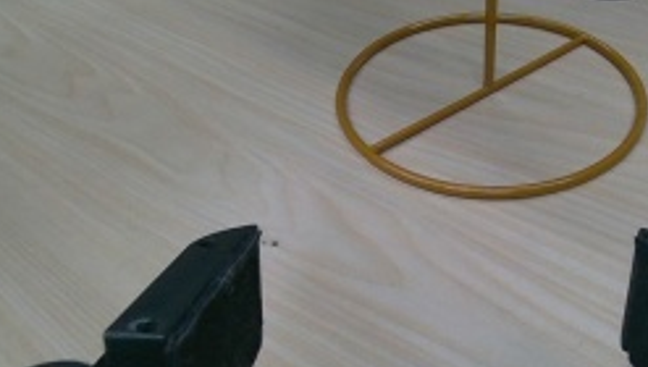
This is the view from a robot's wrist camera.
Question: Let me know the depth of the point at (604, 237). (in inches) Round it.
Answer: It's roughly 9 in from the lens.

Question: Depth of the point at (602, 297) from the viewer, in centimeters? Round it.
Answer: Depth: 20 cm.

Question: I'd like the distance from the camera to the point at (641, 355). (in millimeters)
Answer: Somewhere near 90 mm.

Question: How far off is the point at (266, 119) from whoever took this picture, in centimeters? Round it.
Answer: About 31 cm from the camera.

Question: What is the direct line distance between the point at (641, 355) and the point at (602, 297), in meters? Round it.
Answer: approx 0.12 m

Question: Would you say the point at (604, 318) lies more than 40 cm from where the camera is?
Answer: No.

